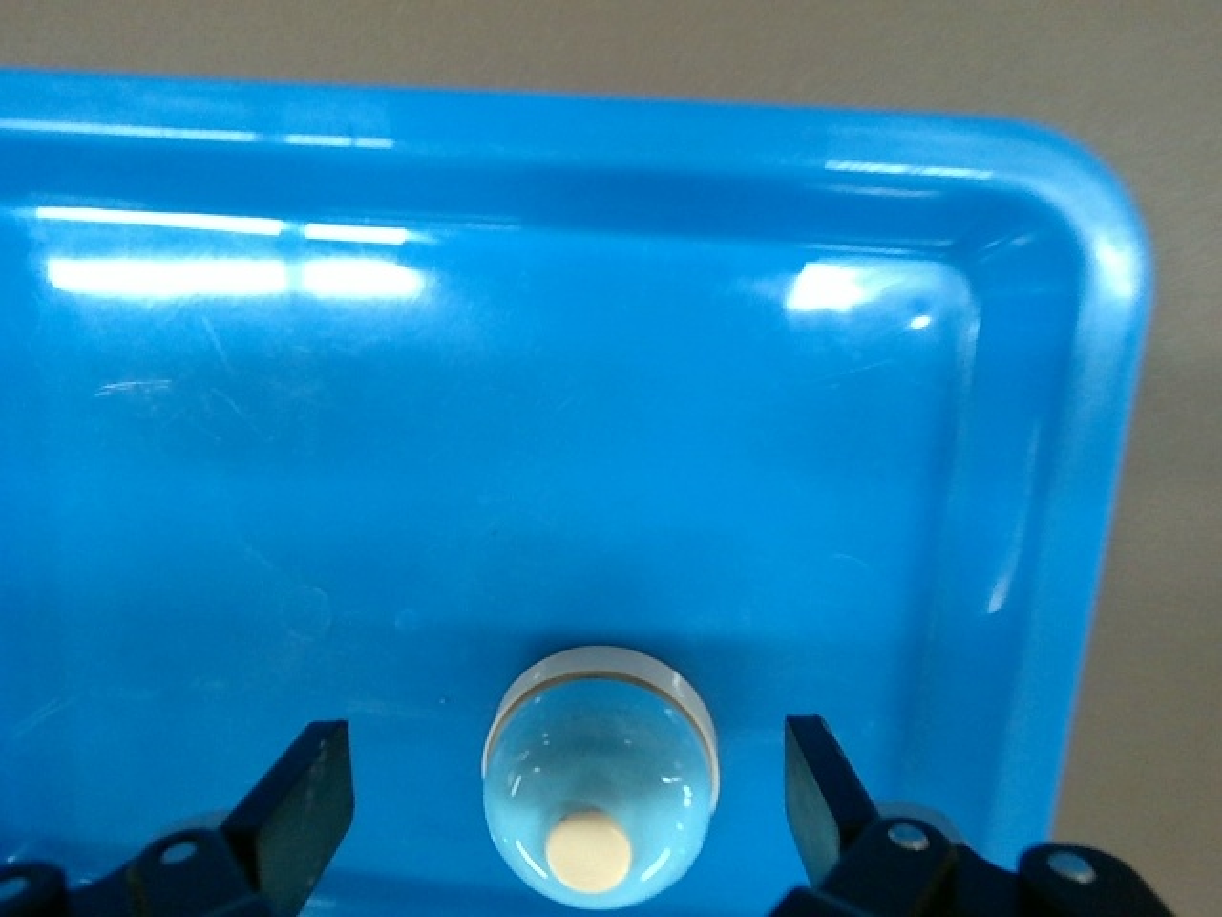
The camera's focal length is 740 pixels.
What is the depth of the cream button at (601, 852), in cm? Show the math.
Physical span ≈ 1.9 cm
Edge pixels: (548, 852), (631, 852)
Apparent span = 631 - 548 = 83 px
Distance = focal length · physical span / apparent span = 740 · 1.9 / 83 = 16.9 cm
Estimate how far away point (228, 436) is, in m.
0.200
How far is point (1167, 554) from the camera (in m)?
0.190
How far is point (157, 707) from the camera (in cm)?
21.6
